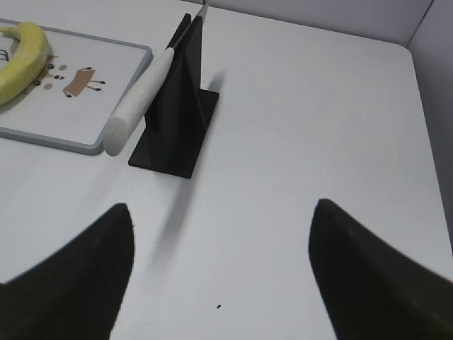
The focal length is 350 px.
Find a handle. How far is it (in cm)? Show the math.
Location: (128, 113)
Edge pixels: (126, 93), (148, 106)
Span in the image = √((148 - 126)² + (106 - 93)²) = 26 px
Actual span ≈ 2.0 cm
Distance = focal length · actual span / span in the image = 350 · 2.0 / 26 = 26.9 cm
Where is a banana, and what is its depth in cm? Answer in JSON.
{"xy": [27, 61], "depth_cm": 46.7}
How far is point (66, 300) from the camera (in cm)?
7.4
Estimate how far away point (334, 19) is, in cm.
63.8
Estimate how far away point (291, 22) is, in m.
0.657
